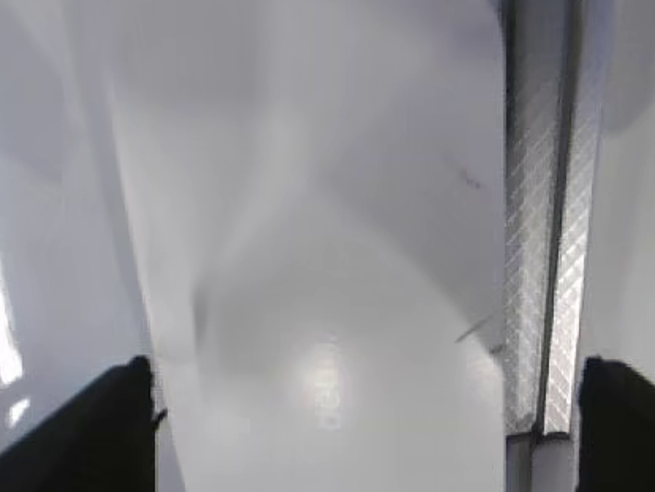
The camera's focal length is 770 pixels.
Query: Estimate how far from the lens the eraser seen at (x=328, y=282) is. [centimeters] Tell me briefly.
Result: Looks like 12.7 centimeters.
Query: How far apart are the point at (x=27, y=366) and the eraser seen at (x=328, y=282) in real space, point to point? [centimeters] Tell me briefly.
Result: It comes to 9.2 centimeters.
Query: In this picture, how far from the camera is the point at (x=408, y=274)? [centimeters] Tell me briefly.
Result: Approximately 12.5 centimeters.
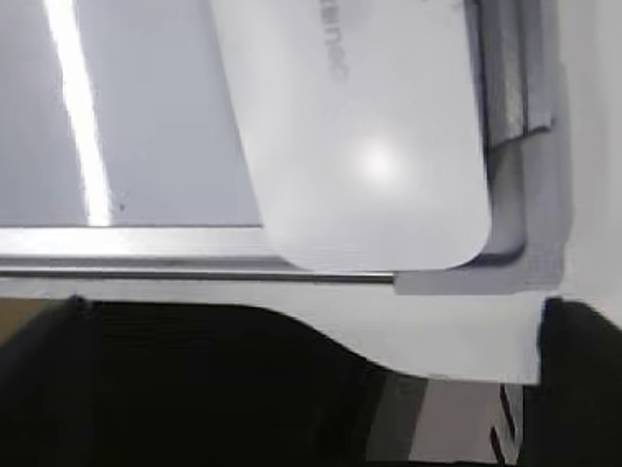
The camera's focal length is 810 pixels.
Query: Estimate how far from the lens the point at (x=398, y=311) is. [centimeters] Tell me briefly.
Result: Looks like 26.7 centimeters.
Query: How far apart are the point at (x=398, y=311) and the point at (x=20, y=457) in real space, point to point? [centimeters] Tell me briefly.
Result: It comes to 18.1 centimeters.
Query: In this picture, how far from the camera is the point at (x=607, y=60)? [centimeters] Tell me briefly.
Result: Approximately 22.0 centimeters.
